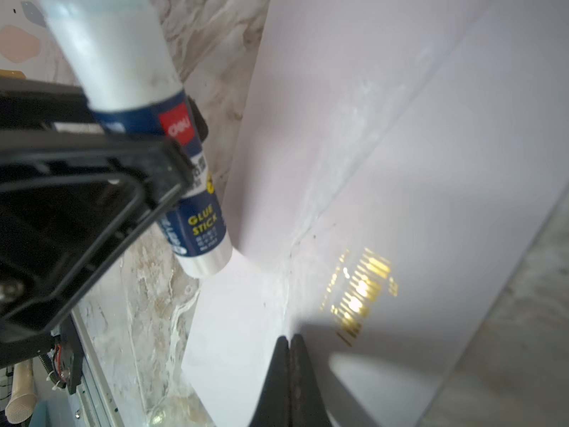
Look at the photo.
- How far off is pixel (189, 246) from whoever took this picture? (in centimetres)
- I'd say 9.5 centimetres.
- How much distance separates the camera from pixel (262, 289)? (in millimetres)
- About 112 millimetres from the camera.
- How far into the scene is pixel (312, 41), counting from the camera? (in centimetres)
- It's roughly 9.1 centimetres from the lens.
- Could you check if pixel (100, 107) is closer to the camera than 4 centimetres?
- Nope
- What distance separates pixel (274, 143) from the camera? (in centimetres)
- 10.5 centimetres.
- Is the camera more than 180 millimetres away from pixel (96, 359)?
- Yep
